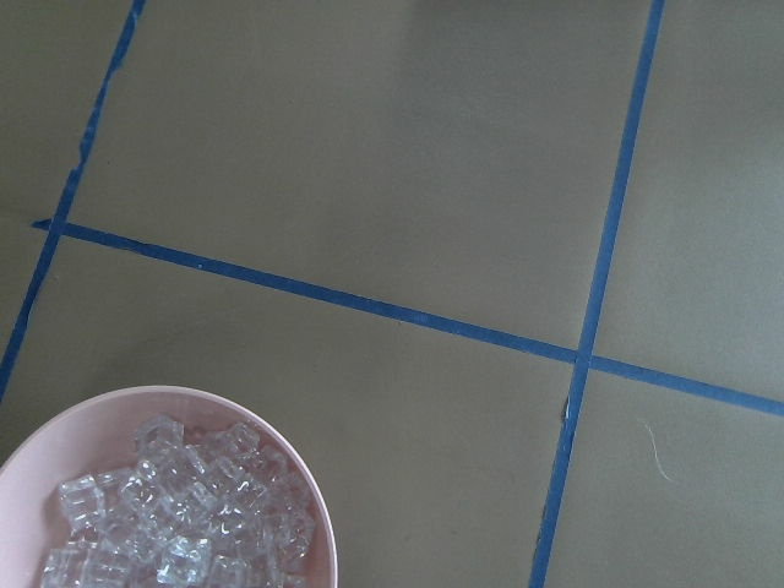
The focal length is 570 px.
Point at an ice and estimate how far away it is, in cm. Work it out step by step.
Location: (80, 495)
Opposite edges: (74, 480), (90, 526)
Span in the image = sqrt((90 - 74)^2 + (526 - 480)^2) = 49 px
Actual span: about 3.0 cm
Depth = focal length * actual span / span in the image = 570 * 3.0 / 49 = 34.9 cm
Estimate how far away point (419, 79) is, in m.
0.44
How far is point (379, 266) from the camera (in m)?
0.42
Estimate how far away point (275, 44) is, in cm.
44.6
